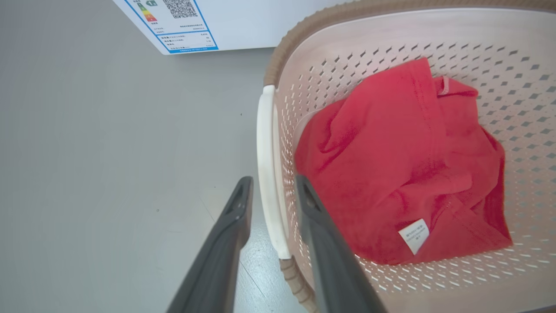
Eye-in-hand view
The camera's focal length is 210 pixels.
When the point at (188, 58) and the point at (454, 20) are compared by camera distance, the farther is the point at (188, 58).
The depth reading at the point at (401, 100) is 21.2 centimetres.
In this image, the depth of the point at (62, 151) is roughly 33.0 centimetres.
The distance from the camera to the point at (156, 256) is 29.3 centimetres.
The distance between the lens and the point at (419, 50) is 19.8 centimetres.
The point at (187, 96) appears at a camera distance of 31.2 centimetres.
